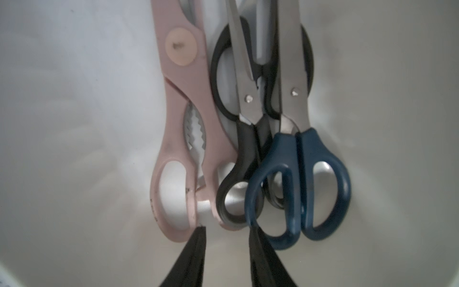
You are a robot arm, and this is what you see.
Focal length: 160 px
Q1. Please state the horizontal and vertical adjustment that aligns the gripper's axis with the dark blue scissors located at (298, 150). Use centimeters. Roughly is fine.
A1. right: 4 cm, up: 4 cm

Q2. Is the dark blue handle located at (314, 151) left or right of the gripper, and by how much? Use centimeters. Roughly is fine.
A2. right: 5 cm

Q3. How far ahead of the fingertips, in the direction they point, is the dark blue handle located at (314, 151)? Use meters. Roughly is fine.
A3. 0.02 m

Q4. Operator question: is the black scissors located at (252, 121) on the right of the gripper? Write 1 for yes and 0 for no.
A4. 1

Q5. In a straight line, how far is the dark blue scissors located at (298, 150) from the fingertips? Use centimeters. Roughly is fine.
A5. 6 cm

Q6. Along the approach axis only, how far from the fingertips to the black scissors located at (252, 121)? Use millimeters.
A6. 26 mm

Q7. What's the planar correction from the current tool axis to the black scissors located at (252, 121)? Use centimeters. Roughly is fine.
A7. right: 1 cm, up: 6 cm

